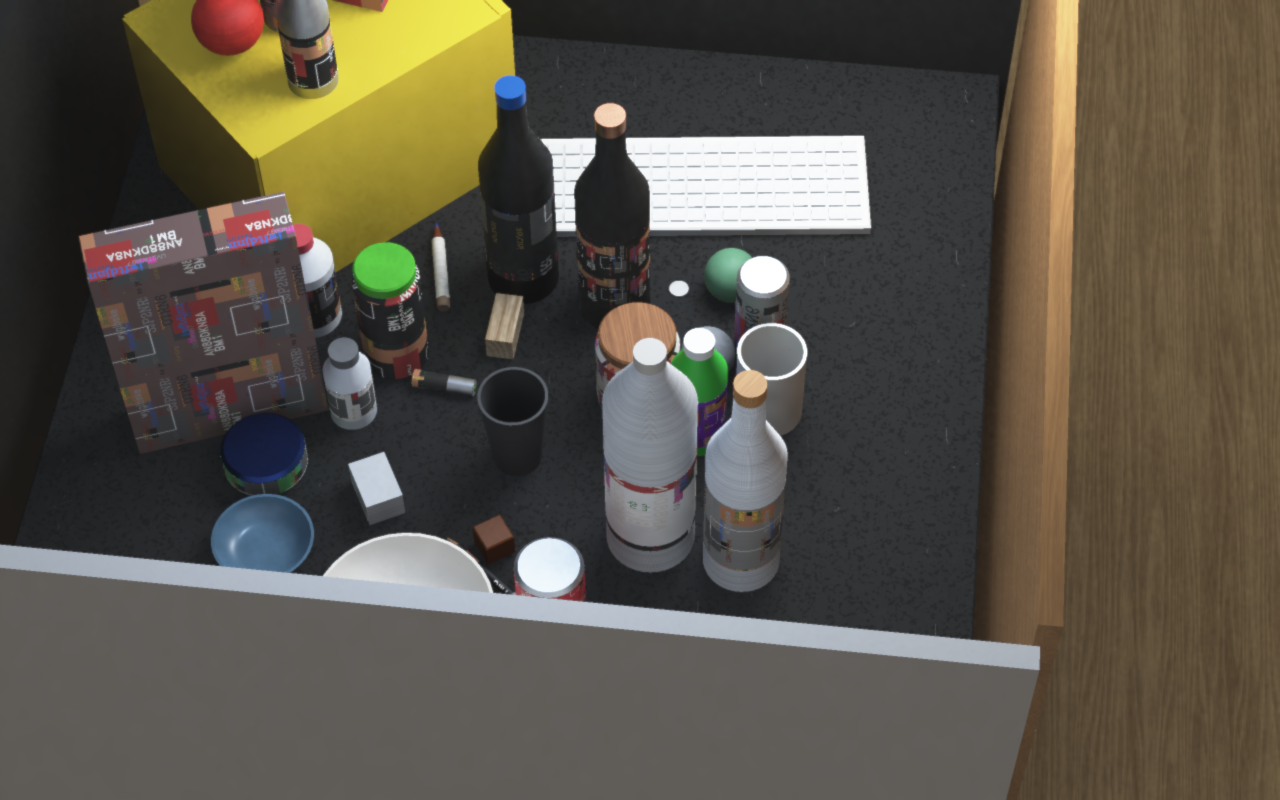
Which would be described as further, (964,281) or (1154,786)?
(1154,786)

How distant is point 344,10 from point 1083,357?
4.310ft

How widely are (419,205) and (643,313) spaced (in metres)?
0.330

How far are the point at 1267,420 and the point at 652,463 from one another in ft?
4.509

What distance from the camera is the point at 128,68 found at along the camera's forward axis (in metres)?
2.940

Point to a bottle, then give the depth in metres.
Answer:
(349, 385), 2.534 metres

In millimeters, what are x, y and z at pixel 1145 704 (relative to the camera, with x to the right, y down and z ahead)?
(635, 382, 3182)

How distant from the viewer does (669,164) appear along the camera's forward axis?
2777 millimetres

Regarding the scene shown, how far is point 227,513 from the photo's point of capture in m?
2.512

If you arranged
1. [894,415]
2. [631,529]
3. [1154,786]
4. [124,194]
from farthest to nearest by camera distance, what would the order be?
[1154,786] > [124,194] > [894,415] > [631,529]

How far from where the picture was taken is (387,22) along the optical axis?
102.36 inches

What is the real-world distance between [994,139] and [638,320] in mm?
525

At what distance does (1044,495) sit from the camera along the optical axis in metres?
2.080

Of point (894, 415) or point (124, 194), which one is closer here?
point (894, 415)

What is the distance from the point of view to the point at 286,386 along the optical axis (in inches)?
100.65

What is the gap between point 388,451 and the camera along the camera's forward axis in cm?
258.1

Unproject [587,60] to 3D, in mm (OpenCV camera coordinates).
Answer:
(-60, -386, 2883)

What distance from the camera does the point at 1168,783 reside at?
3120 millimetres
